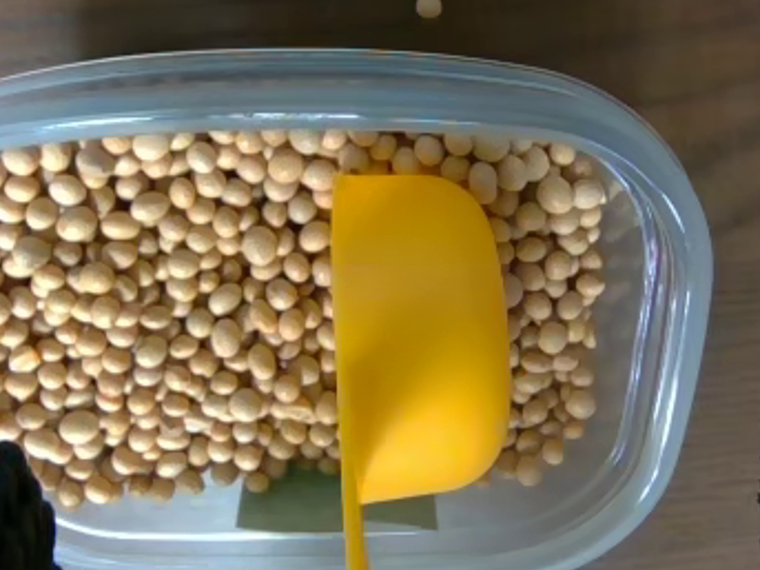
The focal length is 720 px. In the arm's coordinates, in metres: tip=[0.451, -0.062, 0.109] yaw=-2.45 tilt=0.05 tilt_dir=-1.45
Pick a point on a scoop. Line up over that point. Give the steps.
Scoop: at (417, 280)
Going straight down, the gripper lands at: (373, 359)
Offset right in the image: about 0.007 m
Offset up in the image: about 0.012 m
Image right, in the arm's axes = (cos(yaw), sin(yaw)) = (cos(-2.45), sin(-2.45)) = (-0.770, -0.638)
Image up, in the arm's axes = (-sin(yaw), cos(yaw)) = (0.638, -0.770)
Move = offset right * image right + offset up * image up = 0.007 * (-0.770, -0.638) + 0.012 * (0.638, -0.770) = (0.002, -0.014) m
Goal = tip + move = (0.451, -0.062) + (0.002, -0.014) = (0.453, -0.076) m
Length of the move = sqrt(0.002^2 + (-0.014)^2) = 0.014 m
Lined up before moving (within 0.02 m)? 0.014 < 0.02, so yes
